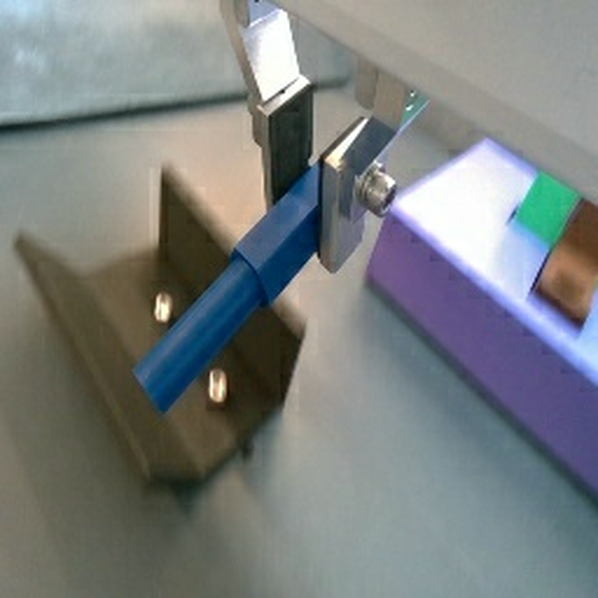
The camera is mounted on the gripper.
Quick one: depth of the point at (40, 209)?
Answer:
0.247 m
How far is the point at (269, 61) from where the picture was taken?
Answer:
0.129 m
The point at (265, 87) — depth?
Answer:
0.131 m
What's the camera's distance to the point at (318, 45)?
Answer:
0.531 m
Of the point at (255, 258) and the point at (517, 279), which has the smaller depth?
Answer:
The point at (255, 258)
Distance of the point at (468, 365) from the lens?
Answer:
0.253 m
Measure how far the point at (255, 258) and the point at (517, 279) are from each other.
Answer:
0.199 m
